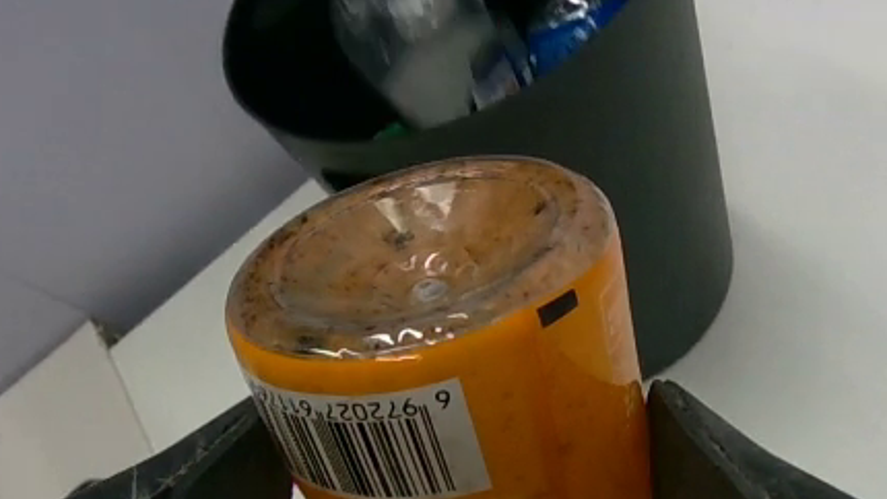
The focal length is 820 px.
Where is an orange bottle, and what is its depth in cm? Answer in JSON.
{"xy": [430, 333], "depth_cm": 10.2}
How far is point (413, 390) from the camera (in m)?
0.102
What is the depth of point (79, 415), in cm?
61.0
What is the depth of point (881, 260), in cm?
45.4
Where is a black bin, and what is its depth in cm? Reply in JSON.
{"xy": [623, 116], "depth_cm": 29.9}
